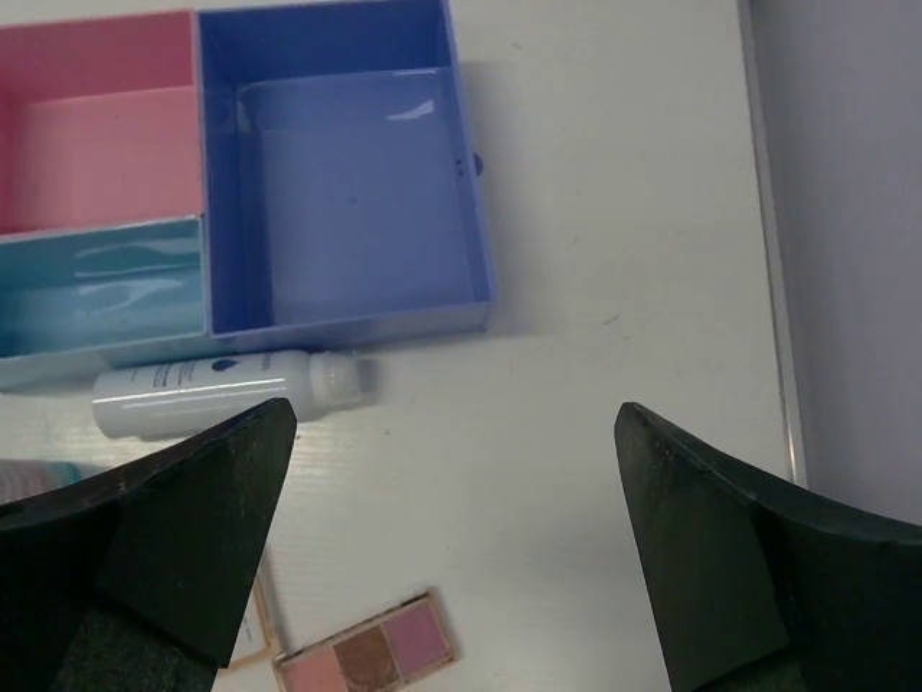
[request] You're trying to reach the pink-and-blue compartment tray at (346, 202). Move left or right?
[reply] left
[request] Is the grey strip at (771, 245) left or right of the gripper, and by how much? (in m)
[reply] 0.234 to the right
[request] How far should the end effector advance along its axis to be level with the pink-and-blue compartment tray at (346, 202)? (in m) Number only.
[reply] 0.264
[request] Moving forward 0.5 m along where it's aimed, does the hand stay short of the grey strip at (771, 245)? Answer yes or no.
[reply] No
